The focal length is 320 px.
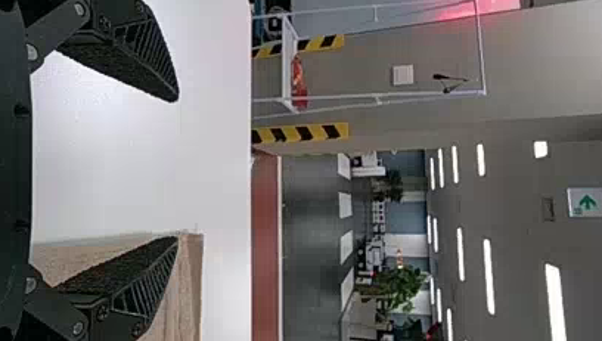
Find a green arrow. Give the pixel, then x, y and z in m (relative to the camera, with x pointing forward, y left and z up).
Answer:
[586, 201], at (2.485, -2.232, -0.242)

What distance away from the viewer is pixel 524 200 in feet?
13.455

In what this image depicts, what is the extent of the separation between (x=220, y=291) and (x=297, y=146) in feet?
6.673

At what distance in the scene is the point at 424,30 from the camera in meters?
2.053

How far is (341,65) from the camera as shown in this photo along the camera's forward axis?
2.177 metres

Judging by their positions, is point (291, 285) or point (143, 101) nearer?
point (143, 101)

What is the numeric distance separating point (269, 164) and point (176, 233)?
8.560ft

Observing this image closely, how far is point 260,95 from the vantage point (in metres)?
2.315

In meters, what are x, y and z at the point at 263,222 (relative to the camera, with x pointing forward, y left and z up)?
(2.793, 0.329, -0.450)

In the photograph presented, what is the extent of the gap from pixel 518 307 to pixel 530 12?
13.798ft

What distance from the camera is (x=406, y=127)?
201.6cm

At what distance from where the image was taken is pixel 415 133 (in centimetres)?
212.7

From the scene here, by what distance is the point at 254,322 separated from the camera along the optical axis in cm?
251.6

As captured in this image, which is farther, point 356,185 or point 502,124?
point 356,185

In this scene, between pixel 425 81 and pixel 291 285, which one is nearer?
pixel 425 81

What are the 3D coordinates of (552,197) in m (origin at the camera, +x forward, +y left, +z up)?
(3.363, -2.664, -0.281)

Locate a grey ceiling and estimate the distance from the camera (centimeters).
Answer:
[518,309], 446.0 centimeters

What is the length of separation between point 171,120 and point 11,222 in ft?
1.034

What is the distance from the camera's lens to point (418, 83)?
2018 millimetres
